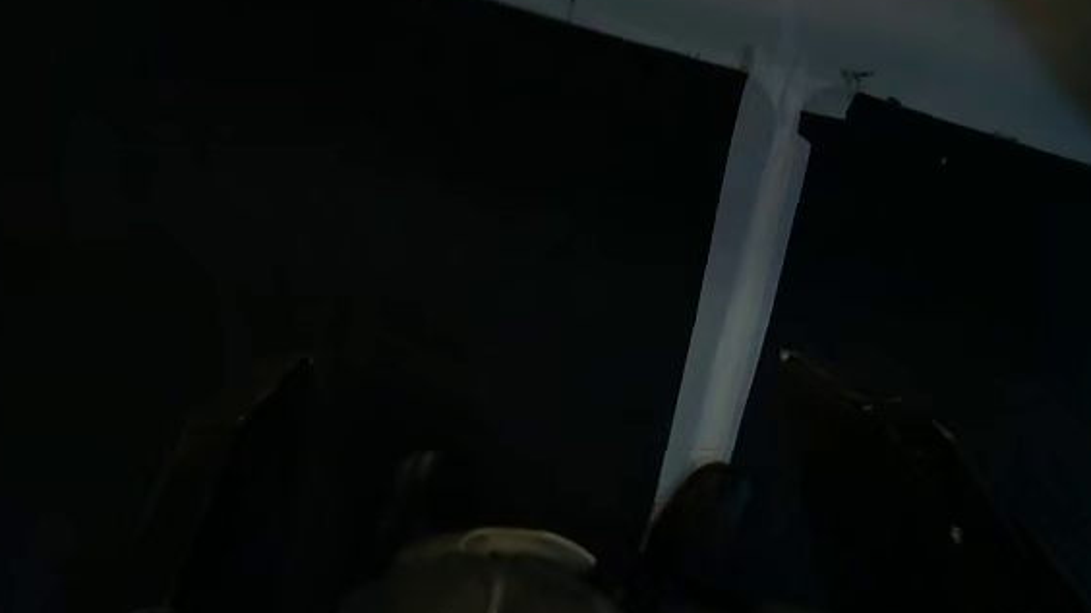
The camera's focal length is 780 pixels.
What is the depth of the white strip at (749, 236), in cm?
68.5
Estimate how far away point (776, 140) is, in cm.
68.7
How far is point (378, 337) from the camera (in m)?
0.63
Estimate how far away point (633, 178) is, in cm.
66.6
